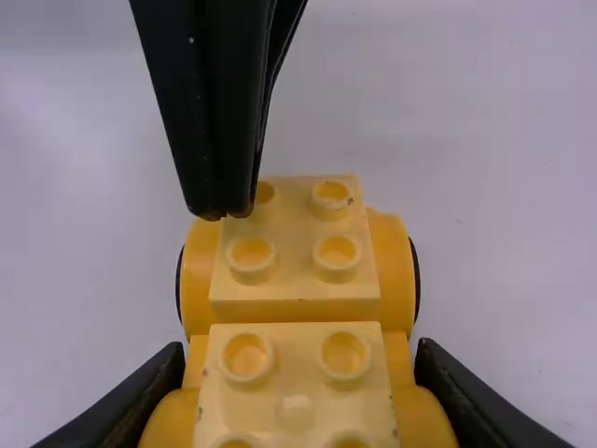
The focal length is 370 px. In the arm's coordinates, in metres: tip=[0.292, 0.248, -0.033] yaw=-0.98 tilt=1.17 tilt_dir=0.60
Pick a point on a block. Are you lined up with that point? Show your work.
Block: pixel (284, 385)
Where the gripper would land if it went straight down: (302, 362)
Gap right in the image ≈ -0.002 m
Gap up in the image ≈ -0.016 m
Image right, in the arm's axes = (cos(yaw), sin(yaw)) = (cos(-0.98), sin(-0.98)) = (0.557, -0.830)
Image up, in the arm's axes = (-sin(yaw), cos(yaw)) = (0.830, 0.557)
Move = gap right × image right + gap up × image up = -0.002 × (0.557, -0.830) + (-0.016) × (0.830, 0.557) = (-0.014, -0.007) m
Goal = tip + move = (0.292, 0.248) + (-0.014, -0.007) = (0.278, 0.241) m
Length of the move = √((-0.014)² + (-0.007)²) = 0.016 m
Lined up (within 0.02 m)? 0.016 < 0.02, so yes
